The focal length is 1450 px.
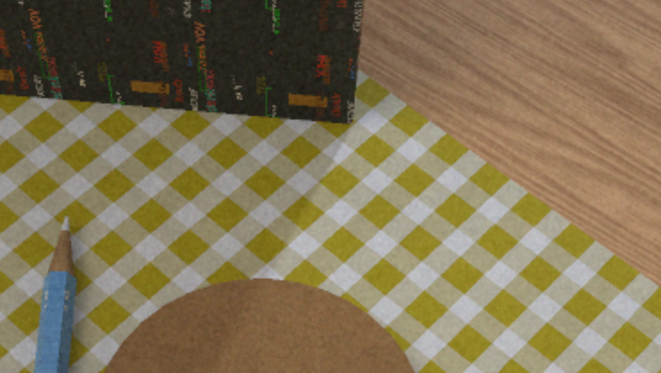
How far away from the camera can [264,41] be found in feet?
1.583

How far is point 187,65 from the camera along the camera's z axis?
19.51 inches

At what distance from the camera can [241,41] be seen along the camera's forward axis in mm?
483

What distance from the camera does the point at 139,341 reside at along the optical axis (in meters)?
0.457

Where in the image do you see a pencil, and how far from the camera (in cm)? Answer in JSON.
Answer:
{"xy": [52, 356], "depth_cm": 44.7}

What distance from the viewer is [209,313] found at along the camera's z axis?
1.523ft
